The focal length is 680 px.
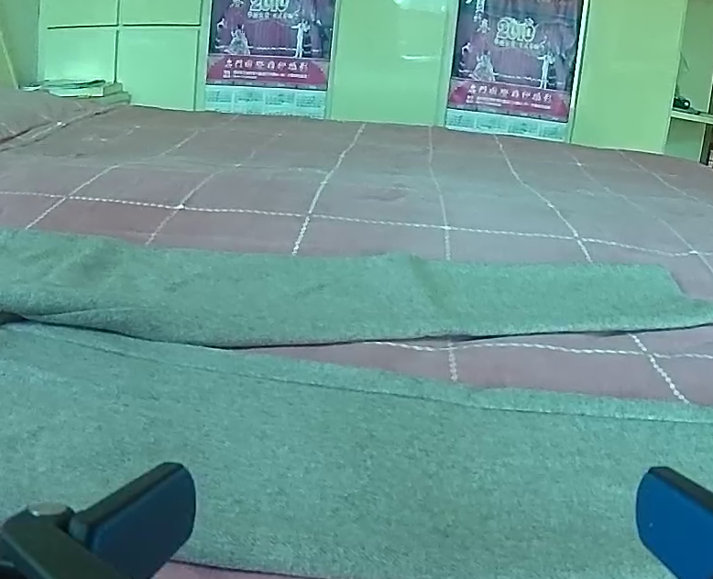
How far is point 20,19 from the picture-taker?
181.8 cm

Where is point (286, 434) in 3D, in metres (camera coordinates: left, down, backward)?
(0.036, 0.073, -0.340)

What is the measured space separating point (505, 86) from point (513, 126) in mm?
132

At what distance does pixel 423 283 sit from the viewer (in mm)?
580

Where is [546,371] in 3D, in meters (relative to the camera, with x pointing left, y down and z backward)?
(-0.123, 0.053, -0.429)

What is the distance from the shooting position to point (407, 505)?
11.40 inches

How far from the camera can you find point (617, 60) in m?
1.97

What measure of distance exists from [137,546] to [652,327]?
0.50m

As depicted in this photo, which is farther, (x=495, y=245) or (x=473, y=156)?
(x=473, y=156)

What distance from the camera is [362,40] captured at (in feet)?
6.51

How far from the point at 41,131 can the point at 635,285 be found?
1.14 meters

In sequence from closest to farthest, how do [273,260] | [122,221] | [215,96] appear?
[273,260]
[122,221]
[215,96]

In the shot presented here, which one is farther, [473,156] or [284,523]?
[473,156]

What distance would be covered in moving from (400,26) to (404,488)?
1890 millimetres

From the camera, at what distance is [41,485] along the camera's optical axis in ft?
0.93

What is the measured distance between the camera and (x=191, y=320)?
0.47m

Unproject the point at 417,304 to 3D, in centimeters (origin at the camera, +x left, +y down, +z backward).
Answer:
(-4.7, 1.2, -52.9)

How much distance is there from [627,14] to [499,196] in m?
1.40

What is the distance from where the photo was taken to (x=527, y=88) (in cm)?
202.6

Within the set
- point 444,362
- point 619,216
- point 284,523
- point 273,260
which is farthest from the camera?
point 619,216

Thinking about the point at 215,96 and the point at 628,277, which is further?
the point at 215,96

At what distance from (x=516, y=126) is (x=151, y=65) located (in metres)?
1.17

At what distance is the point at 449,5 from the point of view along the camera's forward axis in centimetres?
193.8
